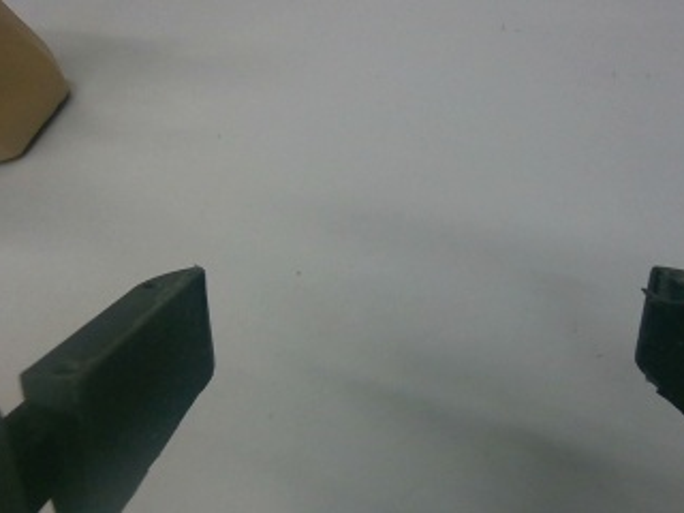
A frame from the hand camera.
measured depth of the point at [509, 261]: 143 mm.
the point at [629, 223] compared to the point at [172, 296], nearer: The point at [172, 296].
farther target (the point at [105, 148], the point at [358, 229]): The point at [105, 148].
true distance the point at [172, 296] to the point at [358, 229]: 90 mm.
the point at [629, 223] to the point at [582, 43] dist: 87 mm.
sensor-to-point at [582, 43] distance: 181 mm.
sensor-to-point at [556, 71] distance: 177 mm.
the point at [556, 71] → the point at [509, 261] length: 88 mm.
